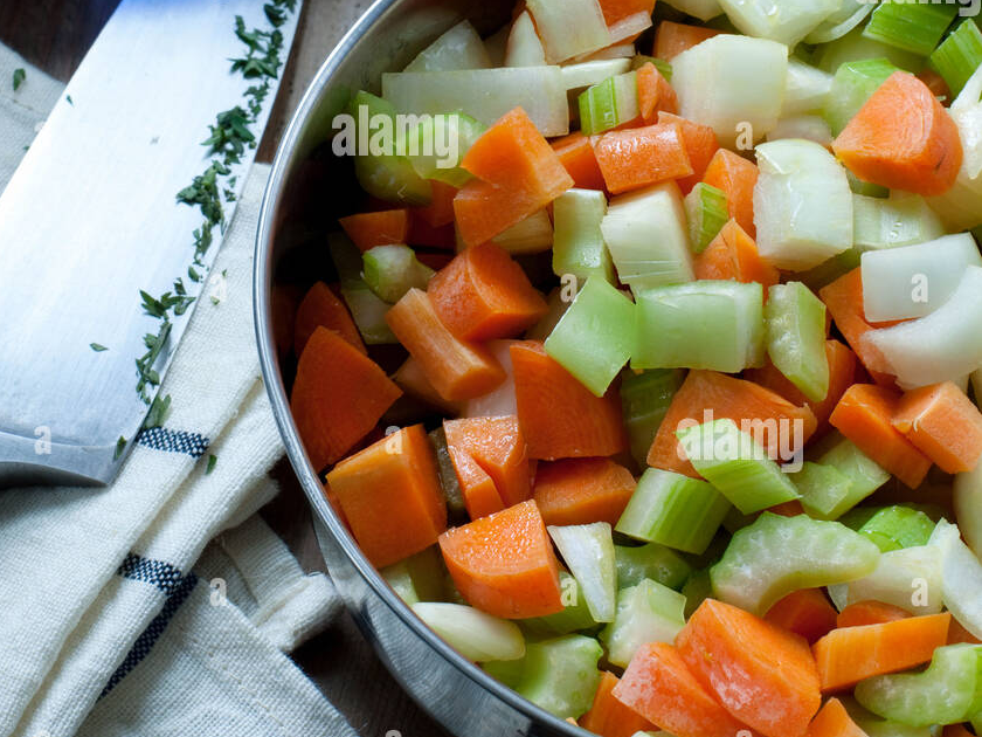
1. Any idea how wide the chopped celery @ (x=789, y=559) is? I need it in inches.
My estimate is 0.7 inches.
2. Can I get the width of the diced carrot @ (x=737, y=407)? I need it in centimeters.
Around 2.5 centimeters, I'd say.
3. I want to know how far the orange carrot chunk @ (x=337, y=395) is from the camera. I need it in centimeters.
About 52.7 centimeters from the camera.
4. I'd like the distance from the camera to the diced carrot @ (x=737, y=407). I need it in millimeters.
506 millimeters, roughly.
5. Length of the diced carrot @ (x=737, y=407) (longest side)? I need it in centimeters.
That's around 3.6 centimeters.
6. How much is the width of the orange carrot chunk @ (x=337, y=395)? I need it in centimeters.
Close to 2.5 centimeters.
